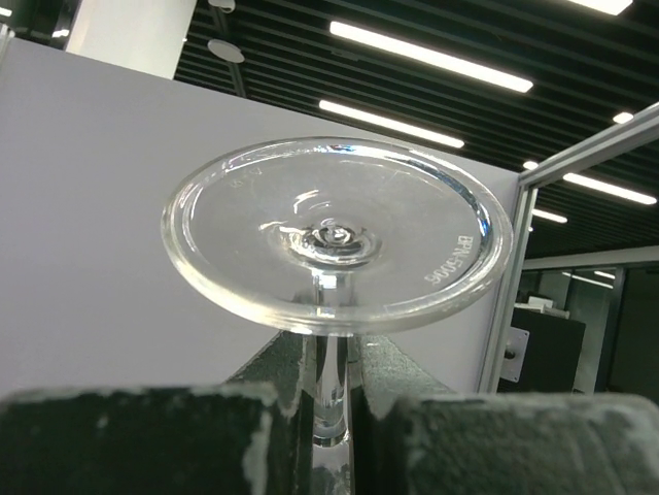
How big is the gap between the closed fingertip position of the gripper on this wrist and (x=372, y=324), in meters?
0.062

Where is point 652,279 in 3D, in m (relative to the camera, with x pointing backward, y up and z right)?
(-4.818, -0.365, 3.620)

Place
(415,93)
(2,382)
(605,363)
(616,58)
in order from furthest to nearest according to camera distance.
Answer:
(605,363)
(415,93)
(616,58)
(2,382)

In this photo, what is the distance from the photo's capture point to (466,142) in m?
3.414

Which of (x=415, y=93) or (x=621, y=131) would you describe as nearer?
(x=621, y=131)

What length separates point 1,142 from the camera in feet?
2.653

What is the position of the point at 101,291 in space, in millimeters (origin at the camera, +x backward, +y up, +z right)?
(-796, -78, -403)

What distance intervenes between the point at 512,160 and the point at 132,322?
3.329 meters

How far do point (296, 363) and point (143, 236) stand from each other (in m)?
0.792

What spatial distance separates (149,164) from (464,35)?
2002 millimetres

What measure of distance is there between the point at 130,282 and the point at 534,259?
6223 mm

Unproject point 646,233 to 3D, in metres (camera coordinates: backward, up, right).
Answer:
(-4.224, 0.136, 3.109)

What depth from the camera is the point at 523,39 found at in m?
2.154

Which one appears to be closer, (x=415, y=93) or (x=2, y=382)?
(x=2, y=382)

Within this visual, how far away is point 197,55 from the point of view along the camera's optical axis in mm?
3035

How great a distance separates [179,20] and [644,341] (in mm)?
5360

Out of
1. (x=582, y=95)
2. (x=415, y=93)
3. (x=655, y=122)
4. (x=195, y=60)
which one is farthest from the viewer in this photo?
(x=195, y=60)

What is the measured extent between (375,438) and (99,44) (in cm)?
167.3

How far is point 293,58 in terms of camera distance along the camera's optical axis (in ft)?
9.440

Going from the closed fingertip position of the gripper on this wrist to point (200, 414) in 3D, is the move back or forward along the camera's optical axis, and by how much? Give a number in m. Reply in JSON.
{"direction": "back", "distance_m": 0.116}

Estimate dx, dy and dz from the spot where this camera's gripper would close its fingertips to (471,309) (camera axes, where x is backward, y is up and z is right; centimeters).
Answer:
(-69.1, -10.0, 26.7)

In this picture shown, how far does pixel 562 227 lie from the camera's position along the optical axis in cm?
481.0

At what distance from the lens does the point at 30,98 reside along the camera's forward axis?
0.820 m

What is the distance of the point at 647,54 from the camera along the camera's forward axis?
2.008 m

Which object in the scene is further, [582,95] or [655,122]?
[582,95]

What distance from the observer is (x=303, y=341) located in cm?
10.2

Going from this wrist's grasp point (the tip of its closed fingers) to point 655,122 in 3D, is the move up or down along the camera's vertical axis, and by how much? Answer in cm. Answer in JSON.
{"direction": "up", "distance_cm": 17.4}
